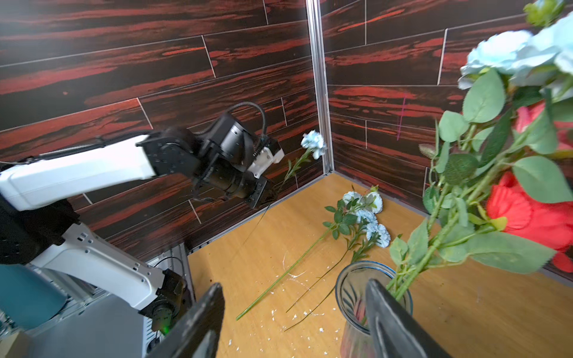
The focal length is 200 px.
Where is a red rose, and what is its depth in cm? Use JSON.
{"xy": [508, 203], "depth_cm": 19.2}
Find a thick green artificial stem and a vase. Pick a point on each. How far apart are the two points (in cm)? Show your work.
Thick green artificial stem: at (331, 229), depth ≈ 68.6 cm
Vase: at (347, 292), depth ≈ 31.5 cm
Difference across the image ≈ 5.2 cm
Depth difference = 68.6 - 31.5 = 37.1 cm
Distance = √(difference across the image² + depth difference²) = √(5.2² + 37.1²) = 37.5 cm
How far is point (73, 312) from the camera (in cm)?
61.9
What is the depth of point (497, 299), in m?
0.434
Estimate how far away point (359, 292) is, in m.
0.325
